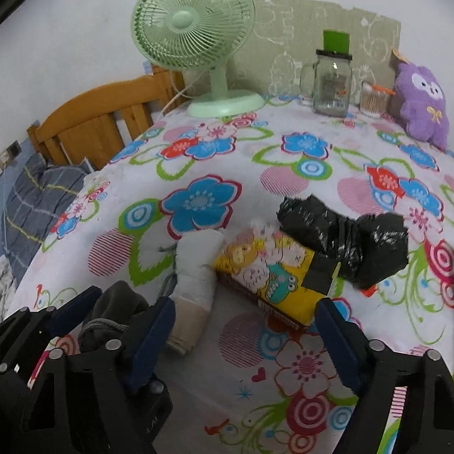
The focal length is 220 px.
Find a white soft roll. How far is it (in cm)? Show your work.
Pixel: (195, 270)
Endpoints: (174, 288), (214, 295)
Apparent span = √((214 - 174)² + (295 - 288)²) = 41 px
Actual span ≈ 2.8 cm
Distance = focal length · actual span / apparent span = 220 · 2.8 / 41 = 15.0 cm
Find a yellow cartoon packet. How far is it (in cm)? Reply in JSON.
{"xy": [271, 280], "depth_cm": 13.0}
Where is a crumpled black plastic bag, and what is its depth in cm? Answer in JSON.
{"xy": [346, 238], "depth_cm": 14.2}
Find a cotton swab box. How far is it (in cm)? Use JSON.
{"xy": [374, 96], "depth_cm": 33.0}
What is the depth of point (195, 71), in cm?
44.1
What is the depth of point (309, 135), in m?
0.299
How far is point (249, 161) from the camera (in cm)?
25.8
